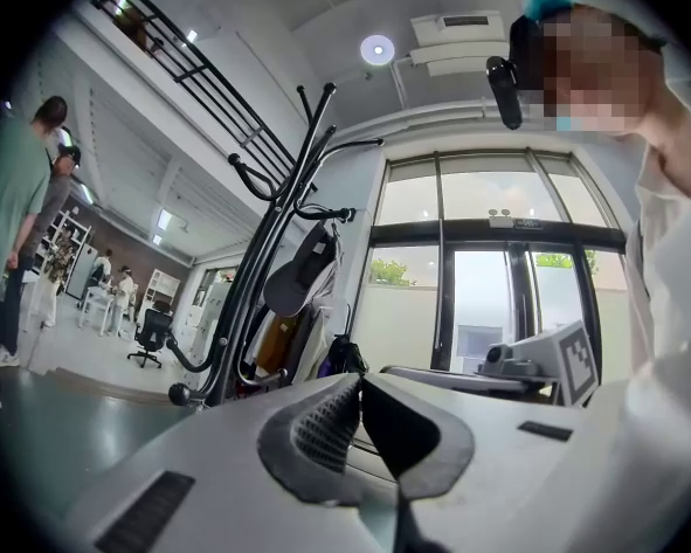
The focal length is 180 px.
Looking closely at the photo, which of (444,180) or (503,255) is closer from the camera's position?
(503,255)

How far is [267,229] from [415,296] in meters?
1.73

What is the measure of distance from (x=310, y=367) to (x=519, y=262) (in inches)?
88.15

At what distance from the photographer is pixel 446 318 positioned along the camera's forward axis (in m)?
1.51

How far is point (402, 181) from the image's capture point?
106.67 inches

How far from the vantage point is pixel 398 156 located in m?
2.87

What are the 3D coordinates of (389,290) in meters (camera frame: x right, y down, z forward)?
(0.499, 0.157, 1.927)

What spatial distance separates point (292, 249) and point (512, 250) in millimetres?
2847

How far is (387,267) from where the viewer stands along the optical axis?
2079 mm

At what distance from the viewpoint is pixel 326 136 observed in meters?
0.45

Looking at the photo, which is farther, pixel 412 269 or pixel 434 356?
pixel 412 269

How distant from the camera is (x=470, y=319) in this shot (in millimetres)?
1398

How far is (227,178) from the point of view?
5.405 ft

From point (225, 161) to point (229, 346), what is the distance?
7.410 feet

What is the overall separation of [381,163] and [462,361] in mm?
3199

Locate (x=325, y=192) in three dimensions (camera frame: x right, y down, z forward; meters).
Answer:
(-0.359, -1.475, 2.935)

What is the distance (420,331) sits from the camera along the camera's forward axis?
5.176 ft

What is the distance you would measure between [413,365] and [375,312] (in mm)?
677

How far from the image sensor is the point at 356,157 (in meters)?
3.08

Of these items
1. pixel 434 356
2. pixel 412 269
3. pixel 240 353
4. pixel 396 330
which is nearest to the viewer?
pixel 240 353

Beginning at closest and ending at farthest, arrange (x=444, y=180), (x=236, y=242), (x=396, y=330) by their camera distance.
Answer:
(x=396, y=330)
(x=444, y=180)
(x=236, y=242)

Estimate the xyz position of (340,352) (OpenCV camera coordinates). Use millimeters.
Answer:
(-43, 610, 1336)

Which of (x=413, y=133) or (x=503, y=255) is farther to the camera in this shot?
(x=413, y=133)
